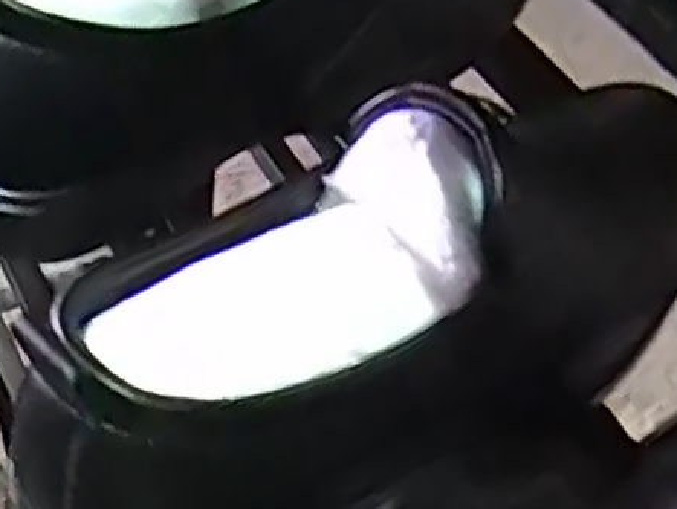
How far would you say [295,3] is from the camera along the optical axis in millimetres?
401

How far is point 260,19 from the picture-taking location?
15.61 inches

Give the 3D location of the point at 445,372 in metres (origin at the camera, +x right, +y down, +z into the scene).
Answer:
(0.030, 0.033, 0.306)

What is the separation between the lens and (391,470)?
1.034ft

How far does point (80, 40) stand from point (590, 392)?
0.674 ft

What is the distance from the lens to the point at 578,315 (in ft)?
1.15

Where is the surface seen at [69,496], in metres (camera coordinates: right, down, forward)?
(-0.066, 0.060, 0.261)

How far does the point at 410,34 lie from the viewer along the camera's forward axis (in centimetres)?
45.4

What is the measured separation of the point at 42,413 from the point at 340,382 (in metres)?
0.08

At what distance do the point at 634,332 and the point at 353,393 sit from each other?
0.14m

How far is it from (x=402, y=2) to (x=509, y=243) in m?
0.16

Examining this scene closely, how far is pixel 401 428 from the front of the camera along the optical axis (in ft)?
1.01

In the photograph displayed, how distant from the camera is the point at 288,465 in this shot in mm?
281

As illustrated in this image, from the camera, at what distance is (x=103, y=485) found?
263mm

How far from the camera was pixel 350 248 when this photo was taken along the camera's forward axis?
13.33 inches

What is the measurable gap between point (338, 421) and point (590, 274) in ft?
0.34

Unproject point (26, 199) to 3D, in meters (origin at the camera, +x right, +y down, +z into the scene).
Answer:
(-0.110, -0.019, 0.378)

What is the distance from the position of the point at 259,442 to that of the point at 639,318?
0.557 ft
